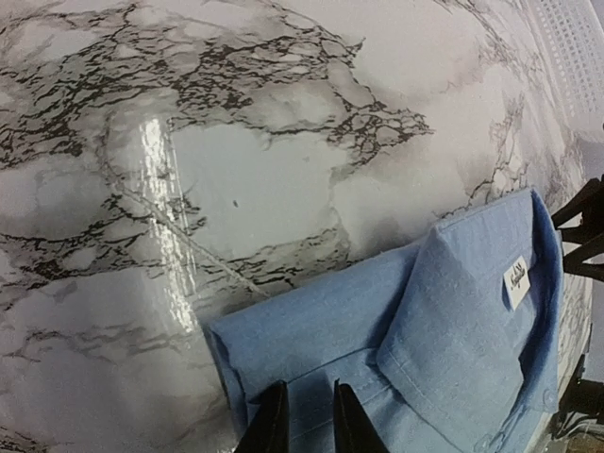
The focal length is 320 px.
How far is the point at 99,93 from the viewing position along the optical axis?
0.072 metres

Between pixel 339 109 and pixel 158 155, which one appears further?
pixel 339 109

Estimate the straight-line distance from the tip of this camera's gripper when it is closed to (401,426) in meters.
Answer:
0.038

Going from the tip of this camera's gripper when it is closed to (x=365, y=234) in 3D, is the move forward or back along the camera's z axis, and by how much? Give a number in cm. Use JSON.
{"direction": "forward", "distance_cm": 2.8}

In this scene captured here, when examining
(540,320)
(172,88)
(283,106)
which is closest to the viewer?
(172,88)

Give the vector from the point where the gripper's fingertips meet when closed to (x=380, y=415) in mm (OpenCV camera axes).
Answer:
(25, 12, 5)

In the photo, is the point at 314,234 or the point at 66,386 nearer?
the point at 66,386

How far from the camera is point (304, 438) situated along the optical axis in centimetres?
9.2

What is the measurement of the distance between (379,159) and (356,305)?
0.206 feet

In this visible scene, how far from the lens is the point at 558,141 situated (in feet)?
1.031

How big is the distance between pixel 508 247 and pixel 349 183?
3.29 inches

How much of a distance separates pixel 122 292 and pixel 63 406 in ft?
0.132

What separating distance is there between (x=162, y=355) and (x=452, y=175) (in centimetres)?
15.6

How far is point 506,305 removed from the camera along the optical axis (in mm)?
123

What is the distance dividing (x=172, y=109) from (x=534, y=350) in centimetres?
20.6

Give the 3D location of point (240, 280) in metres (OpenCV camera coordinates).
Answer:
(-0.020, 0.014, 0.094)

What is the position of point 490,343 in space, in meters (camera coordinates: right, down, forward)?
(0.073, 0.044, 0.108)

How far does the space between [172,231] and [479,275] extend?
111mm

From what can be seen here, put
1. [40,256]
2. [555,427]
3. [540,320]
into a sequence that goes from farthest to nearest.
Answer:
[555,427] → [540,320] → [40,256]

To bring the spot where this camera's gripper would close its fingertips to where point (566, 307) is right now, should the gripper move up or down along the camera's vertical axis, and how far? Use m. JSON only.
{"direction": "down", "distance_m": 0.044}

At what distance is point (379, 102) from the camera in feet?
0.425

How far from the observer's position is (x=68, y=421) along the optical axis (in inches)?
2.46

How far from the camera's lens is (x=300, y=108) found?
0.108m

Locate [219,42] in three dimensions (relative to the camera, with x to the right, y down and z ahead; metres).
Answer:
(-0.030, -0.064, 0.092)

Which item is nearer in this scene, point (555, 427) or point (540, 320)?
point (540, 320)

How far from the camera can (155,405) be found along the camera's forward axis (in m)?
0.077

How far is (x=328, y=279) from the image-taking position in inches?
3.72
